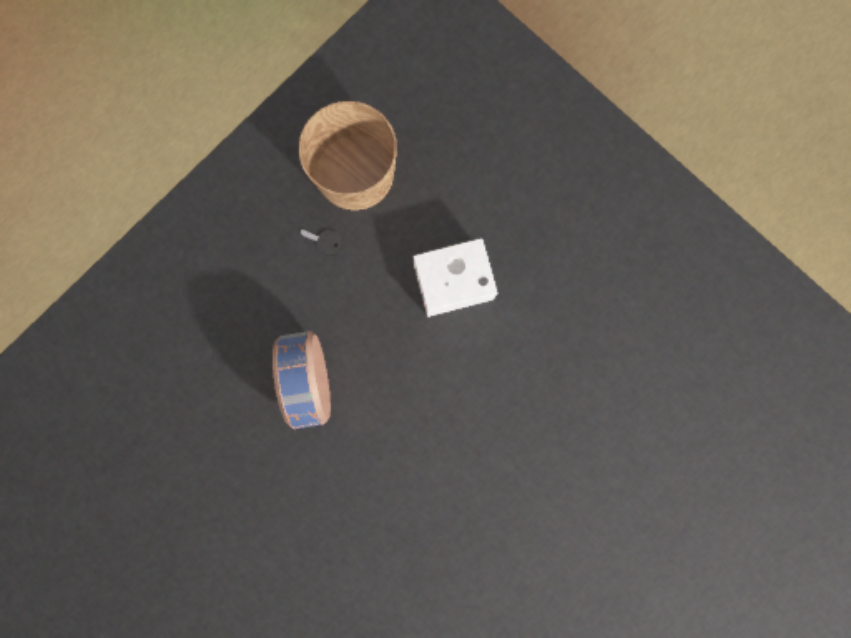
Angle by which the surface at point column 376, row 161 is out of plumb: 90 degrees
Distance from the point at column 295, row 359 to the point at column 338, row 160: 22.2 cm
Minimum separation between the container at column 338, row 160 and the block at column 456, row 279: 7.0 cm
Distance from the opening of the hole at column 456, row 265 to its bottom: 1.0 cm
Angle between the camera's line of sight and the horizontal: 83 degrees
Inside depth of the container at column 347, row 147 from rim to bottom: 6.3 cm
